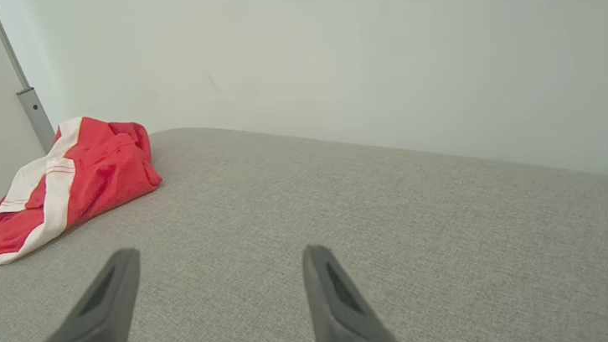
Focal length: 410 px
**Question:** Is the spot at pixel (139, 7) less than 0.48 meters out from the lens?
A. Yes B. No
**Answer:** B. No

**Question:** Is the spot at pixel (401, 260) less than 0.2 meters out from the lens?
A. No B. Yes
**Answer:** A. No

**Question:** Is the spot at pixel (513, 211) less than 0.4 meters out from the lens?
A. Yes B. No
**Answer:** A. Yes

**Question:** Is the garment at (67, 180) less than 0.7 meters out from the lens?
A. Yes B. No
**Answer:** A. Yes

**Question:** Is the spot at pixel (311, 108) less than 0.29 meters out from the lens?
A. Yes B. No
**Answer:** B. No

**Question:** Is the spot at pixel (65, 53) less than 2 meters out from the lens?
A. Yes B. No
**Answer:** A. Yes

